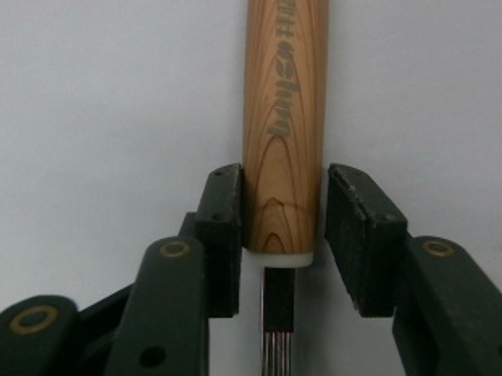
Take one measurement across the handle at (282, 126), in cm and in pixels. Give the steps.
Physical size ≈ 1.9 cm
Edge pixels: (243, 125), (321, 128)
Size in pixels = sqrt((321 - 243)^2 + (128 - 125)^2) = 78 px
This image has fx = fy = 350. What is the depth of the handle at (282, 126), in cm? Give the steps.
Distance = focal length * physical size / size in pixels = 350 * 1.9 / 78 = 8.5 cm
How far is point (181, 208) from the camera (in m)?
0.120
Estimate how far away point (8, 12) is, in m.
0.124
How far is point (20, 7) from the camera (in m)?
0.123
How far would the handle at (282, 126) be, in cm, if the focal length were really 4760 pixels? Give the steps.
Distance = focal length * physical size / size in pixels = 4760 * 1.9 / 78 = 115.9 cm
